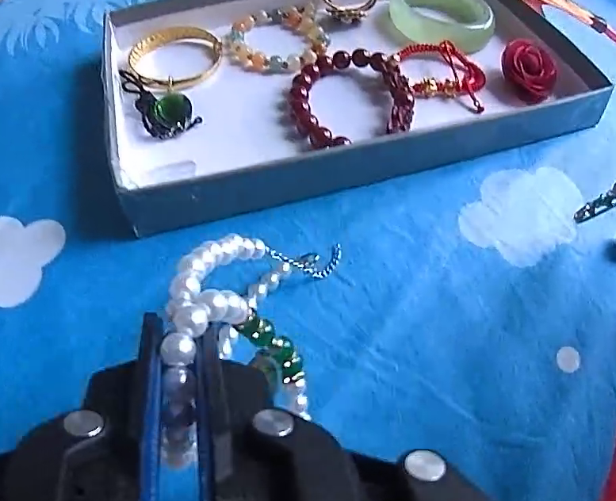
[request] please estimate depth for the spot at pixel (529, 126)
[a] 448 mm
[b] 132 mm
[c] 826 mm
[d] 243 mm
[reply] d
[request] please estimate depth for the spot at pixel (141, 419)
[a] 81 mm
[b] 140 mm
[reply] a
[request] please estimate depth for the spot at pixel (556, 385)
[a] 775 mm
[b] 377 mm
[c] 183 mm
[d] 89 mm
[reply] c
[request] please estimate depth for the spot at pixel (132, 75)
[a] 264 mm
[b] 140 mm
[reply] a
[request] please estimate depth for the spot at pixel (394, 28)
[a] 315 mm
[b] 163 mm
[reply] a
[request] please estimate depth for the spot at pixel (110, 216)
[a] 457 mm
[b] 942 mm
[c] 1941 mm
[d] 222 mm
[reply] d
